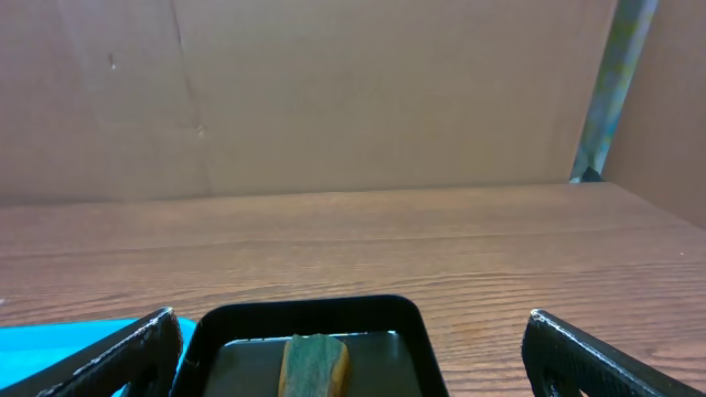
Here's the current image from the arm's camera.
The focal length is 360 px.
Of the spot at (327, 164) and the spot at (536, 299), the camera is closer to the spot at (536, 299).
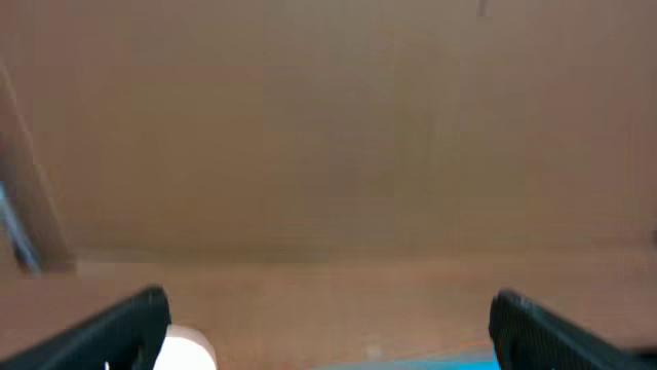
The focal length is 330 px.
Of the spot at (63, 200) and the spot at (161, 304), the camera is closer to the spot at (161, 304).
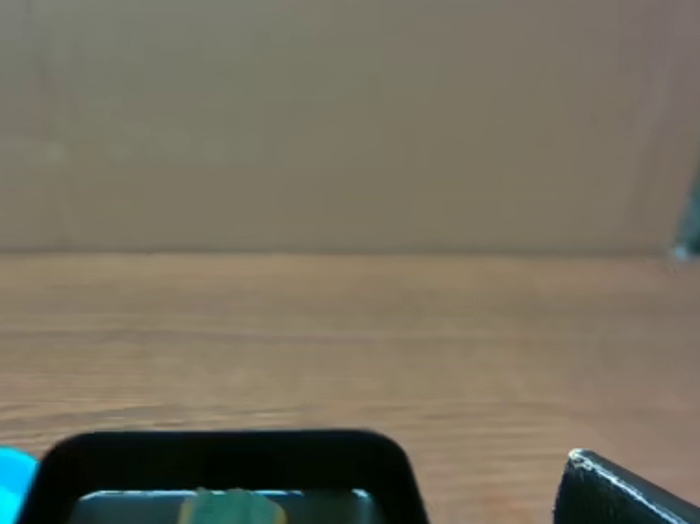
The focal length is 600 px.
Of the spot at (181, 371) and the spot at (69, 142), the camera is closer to the spot at (181, 371).
